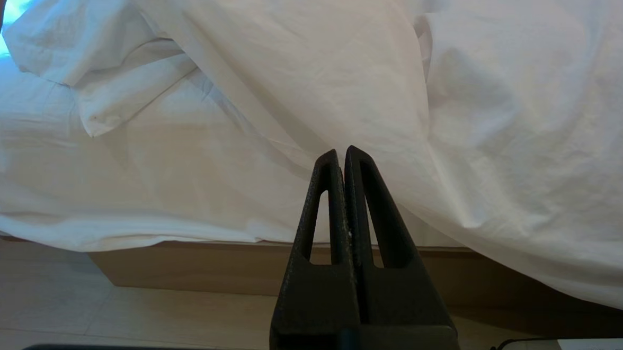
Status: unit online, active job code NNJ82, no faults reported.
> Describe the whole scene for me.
A black two-fingered gripper with its tips together points towards a bed covered in rumpled white bedding. The bedding hangs over a brown base, and a strip of pale floor shows below it. Part of the bedding at the upper left has a bluish tint.
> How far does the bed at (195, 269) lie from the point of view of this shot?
about 30.1 in
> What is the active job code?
The code is NNJ82.
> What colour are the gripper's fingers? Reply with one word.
Black
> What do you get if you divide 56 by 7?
Dividing 56 by 7 gives 8.
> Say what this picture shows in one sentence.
It shows a closed gripper in front of a bed with creased, loosely draped sheets.
